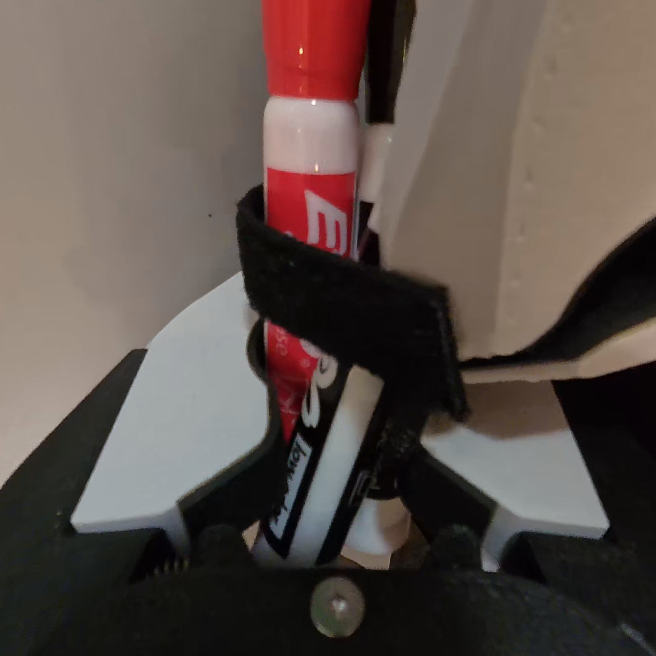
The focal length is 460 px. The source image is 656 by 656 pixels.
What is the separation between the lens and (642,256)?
0.05 m

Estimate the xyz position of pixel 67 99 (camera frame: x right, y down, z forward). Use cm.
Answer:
(-6.7, -6.0, 11.7)

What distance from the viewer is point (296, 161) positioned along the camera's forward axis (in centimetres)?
7.3

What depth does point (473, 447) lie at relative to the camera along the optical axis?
73mm

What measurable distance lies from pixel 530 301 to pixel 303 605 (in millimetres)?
41

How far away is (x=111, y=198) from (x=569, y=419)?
126mm

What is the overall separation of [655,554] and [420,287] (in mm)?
48

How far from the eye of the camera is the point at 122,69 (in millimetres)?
117

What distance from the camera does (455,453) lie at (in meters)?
0.07

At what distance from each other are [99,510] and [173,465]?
1.1cm

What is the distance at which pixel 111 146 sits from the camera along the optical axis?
124mm

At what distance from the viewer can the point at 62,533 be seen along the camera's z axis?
0.07m

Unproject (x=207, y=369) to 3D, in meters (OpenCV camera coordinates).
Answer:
(-0.023, 0.008, 0.090)

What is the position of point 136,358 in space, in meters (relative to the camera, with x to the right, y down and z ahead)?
(-0.038, 0.006, 0.093)

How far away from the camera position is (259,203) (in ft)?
0.27

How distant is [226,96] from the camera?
127 mm
